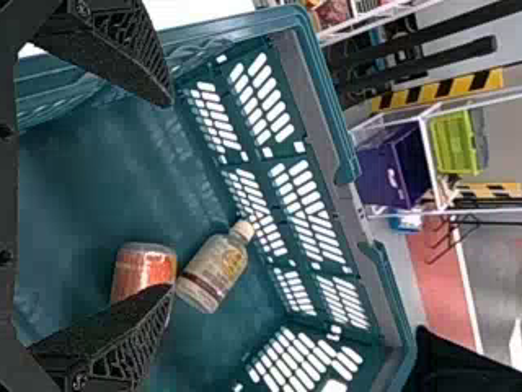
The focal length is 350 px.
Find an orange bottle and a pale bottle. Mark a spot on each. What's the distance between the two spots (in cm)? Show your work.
Orange bottle: at (142, 268), depth ~ 39.1 cm
Pale bottle: at (214, 270), depth ~ 45.8 cm
Gap across the image ~ 6.3 cm
Depth gap = 45.8 - 39.1 = 6.7 cm
Straight-line distance = sqrt(gap across the image**2 + depth gap**2) = sqrt(6.3**2 + 6.7**2) = 9.2 cm
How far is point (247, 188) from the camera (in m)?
0.49
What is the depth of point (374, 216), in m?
2.17
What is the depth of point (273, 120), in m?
0.40
